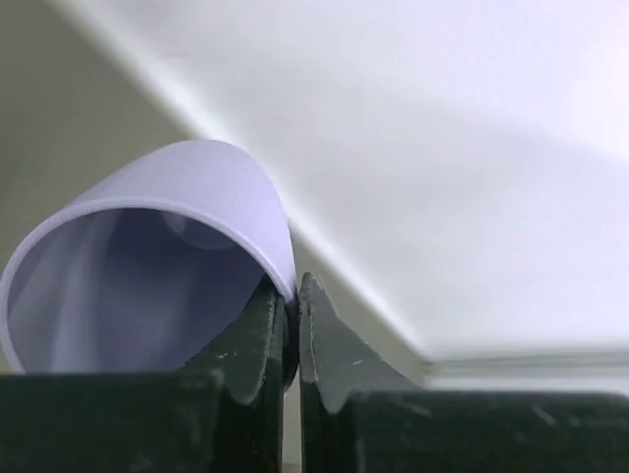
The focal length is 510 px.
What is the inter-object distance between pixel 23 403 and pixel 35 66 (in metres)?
0.57

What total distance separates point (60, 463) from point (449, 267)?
0.85m

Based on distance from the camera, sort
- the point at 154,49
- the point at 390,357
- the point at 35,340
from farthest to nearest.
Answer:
the point at 390,357
the point at 154,49
the point at 35,340

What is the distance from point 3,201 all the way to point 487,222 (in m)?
0.60

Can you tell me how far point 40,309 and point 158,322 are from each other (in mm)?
47

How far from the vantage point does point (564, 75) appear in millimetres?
522

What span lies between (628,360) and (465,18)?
2.430 ft

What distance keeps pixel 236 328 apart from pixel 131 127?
0.54 m

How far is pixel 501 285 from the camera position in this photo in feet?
2.81

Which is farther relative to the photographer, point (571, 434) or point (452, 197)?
point (452, 197)

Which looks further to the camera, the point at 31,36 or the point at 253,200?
the point at 31,36

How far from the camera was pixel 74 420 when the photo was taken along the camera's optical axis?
3.2cm

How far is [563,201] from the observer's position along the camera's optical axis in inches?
26.27

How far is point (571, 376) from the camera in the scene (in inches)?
38.74

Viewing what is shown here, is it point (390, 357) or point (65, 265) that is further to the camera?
point (390, 357)

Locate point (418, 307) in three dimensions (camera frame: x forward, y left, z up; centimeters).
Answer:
(97.2, -19.6, -13.4)

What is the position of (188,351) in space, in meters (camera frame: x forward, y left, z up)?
(0.171, 0.043, -0.039)

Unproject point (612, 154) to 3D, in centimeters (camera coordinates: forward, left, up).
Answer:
(59.0, -34.2, 9.4)

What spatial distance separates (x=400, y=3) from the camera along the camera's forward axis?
0.49 metres

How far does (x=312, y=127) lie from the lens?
0.65 m

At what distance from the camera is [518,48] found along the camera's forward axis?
0.51 m

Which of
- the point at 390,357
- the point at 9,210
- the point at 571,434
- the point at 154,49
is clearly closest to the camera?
the point at 571,434

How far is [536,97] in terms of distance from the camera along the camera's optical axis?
551mm
